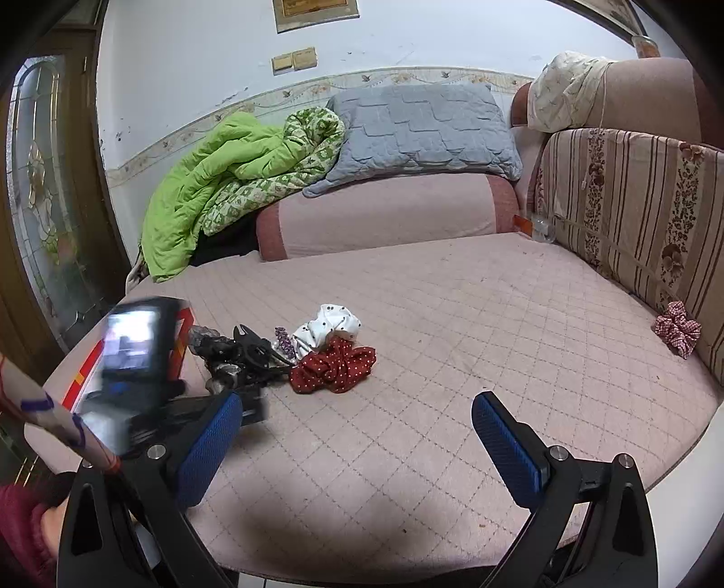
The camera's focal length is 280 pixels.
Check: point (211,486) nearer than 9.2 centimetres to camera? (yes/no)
No.
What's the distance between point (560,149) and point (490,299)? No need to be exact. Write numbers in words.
Fifty-two centimetres.
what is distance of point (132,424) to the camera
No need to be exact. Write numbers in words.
Eleven centimetres.
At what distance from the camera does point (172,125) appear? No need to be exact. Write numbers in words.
Eighty-one centimetres.
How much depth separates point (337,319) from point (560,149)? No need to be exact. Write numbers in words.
Fifteen centimetres.
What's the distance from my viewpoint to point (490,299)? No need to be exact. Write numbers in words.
Forty-two centimetres.
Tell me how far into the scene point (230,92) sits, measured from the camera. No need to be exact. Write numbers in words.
Seventy-six centimetres.
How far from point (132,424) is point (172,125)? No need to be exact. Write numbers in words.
One hundred thirty-two centimetres.
